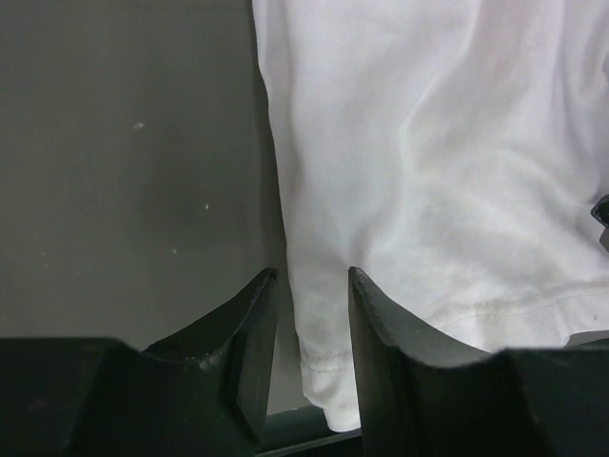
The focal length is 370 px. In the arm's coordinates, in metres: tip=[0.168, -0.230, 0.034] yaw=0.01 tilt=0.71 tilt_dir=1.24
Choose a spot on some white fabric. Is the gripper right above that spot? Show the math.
White fabric: pixel (441, 126)
Spot straight below the gripper: (309, 274)
Offset right in the image ≈ 0.057 m
Offset up in the image ≈ 0.059 m
Image right, in the arm's axes = (cos(yaw), sin(yaw)) = (cos(0.01), sin(0.01)) = (1.000, 0.010)
Image up, in the arm's axes = (-sin(yaw), cos(yaw)) = (-0.010, 1.000)
Move = offset right · image right + offset up · image up = 0.057 · (1.000, 0.010) + 0.059 · (-0.010, 1.000) = (0.056, 0.060) m
Goal = tip + move = (0.168, -0.230) + (0.056, 0.060) = (0.224, -0.170) m
Distance to move = √(0.056² + 0.060²) = 0.082 m
Lined up (within 0.02 m)? 0.082 ≥ 0.02, so no
